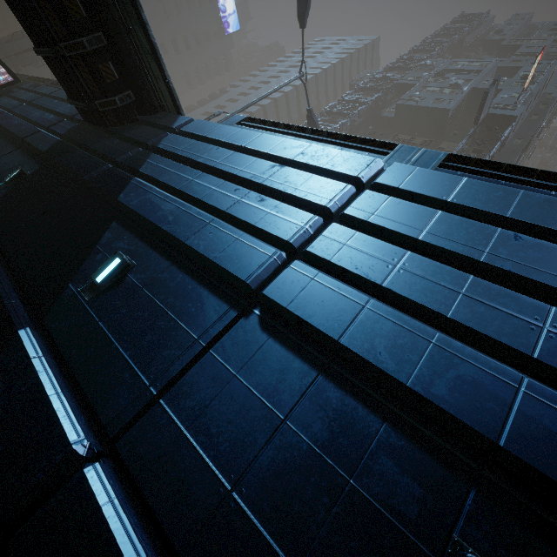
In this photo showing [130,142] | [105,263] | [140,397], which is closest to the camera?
[140,397]

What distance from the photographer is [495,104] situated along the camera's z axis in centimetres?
2844

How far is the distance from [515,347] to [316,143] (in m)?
5.96

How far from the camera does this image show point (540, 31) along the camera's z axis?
4672 cm

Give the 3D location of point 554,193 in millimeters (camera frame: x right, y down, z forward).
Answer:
(4391, -1348, 4426)

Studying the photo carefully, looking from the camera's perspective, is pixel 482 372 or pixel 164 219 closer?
pixel 482 372

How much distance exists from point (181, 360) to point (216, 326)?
0.58 m

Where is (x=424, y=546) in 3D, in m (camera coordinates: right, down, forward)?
(1.09, 2.01, 2.08)

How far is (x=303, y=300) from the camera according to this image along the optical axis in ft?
11.2

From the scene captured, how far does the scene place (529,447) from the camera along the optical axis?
218 cm

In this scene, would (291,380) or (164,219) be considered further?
(164,219)

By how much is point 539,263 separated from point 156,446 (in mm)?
4655

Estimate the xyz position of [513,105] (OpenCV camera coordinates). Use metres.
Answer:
(23.35, -17.14, 27.62)

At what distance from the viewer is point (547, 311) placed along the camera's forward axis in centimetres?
282

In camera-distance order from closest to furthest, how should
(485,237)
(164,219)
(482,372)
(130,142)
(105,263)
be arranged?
(482,372) < (485,237) < (105,263) < (164,219) < (130,142)

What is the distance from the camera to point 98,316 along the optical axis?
414cm

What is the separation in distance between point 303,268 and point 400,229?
149cm

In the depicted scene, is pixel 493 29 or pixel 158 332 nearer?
pixel 158 332

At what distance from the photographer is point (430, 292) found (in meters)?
3.19

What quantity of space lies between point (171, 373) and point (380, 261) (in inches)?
116

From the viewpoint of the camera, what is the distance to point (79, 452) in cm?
280

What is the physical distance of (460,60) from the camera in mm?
37312

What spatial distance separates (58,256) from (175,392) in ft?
13.4
